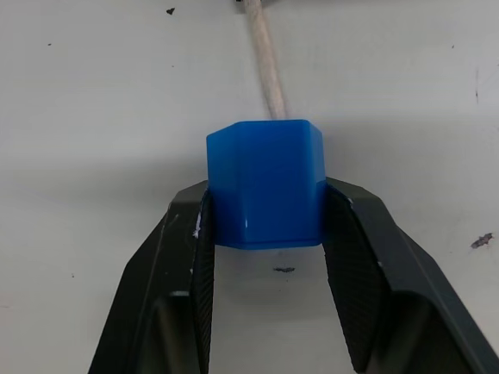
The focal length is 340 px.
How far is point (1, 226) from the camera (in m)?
0.099
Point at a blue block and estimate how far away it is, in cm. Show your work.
Location: (265, 183)
Endpoints: (264, 121), (269, 248)
Size in the image = √((269 - 264)² + (248 - 121)²) = 127 px
Real size ≈ 3.0 cm
Depth = focal length · real size / size in the image = 340 · 3.0 / 127 = 8.0 cm
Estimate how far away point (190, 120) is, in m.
0.102
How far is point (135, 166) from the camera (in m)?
0.101
